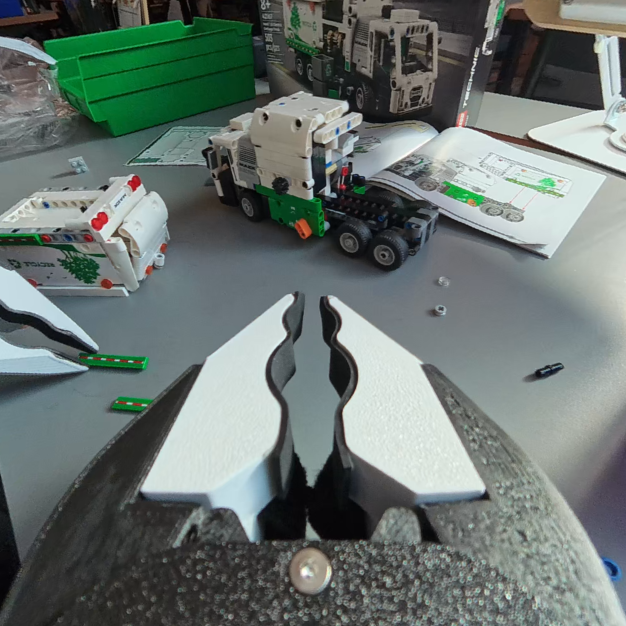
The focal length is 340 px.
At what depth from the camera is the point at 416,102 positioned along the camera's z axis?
18.55 inches

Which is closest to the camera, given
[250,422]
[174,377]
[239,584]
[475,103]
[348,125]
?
[239,584]

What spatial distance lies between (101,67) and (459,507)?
657mm

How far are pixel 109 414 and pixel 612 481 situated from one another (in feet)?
0.877

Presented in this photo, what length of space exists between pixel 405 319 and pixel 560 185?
0.254 meters

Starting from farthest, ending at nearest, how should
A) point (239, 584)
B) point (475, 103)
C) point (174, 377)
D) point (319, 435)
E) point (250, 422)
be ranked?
point (475, 103) → point (174, 377) → point (319, 435) → point (250, 422) → point (239, 584)

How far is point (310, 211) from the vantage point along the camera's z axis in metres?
0.290

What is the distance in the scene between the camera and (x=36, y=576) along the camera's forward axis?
1.99 inches

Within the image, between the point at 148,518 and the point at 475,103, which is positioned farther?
the point at 475,103

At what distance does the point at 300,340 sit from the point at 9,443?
17.7cm

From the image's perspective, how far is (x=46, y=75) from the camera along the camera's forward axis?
1.746 feet

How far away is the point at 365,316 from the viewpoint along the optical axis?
0.809 feet

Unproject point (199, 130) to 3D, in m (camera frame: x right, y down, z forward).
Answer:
(-0.176, -0.282, 0.556)

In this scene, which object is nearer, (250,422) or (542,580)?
(542,580)

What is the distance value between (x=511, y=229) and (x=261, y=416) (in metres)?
0.308

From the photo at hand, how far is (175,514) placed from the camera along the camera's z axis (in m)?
0.058

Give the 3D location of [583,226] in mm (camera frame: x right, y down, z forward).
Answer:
(239, -75, 307)

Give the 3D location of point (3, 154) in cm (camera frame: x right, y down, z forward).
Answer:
(-45.2, -22.8, 52.2)

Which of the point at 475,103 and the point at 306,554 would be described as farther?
the point at 475,103

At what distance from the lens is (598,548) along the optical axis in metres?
0.138

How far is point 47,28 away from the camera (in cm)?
233.3

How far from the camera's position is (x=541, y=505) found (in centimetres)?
5.9

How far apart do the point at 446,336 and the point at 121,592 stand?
21.7 centimetres
